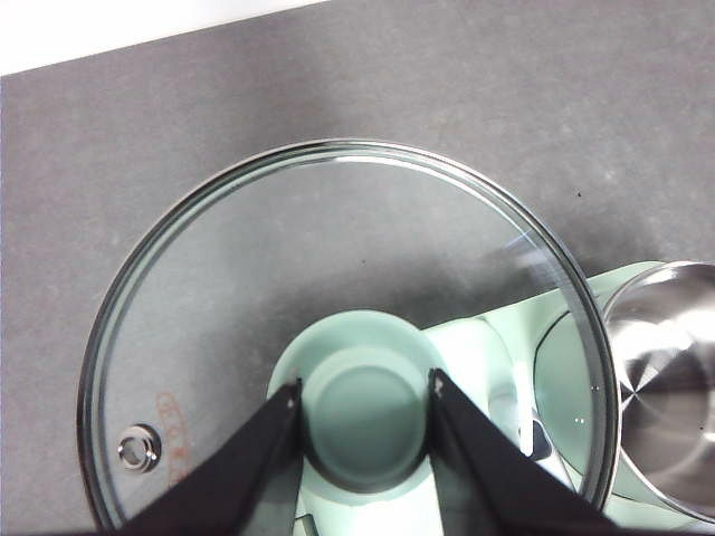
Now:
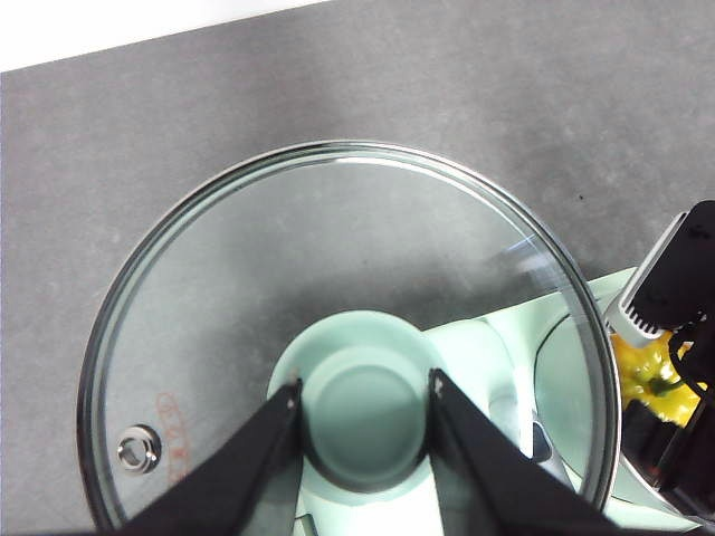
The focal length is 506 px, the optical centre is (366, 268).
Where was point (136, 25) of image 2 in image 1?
[133, 27]
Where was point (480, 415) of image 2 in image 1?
on the gripper
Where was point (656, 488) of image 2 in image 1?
[656, 484]
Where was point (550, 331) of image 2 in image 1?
[549, 328]
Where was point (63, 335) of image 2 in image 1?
[63, 338]
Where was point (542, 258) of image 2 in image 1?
[541, 255]
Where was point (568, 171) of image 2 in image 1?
[566, 168]
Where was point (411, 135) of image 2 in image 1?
[409, 134]
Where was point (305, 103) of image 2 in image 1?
[302, 103]
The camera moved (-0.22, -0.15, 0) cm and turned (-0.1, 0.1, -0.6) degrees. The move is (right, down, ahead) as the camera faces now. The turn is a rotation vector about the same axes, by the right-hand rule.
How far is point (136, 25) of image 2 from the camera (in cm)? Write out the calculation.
In image 1: (133, 27)
Lens distortion: small
Corrected for the turn = (133, 27) rotated by (0.1, -0.1, 0.6) degrees = (134, 23)
Parallax in x = 134 − 136 = -2 px, too small to triangulate
Estimated depth ≈ 49.8 cm
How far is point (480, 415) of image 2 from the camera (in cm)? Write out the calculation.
In image 1: it moves with the camera, so can't triangulate
Estimated depth ≈ 9.6 cm
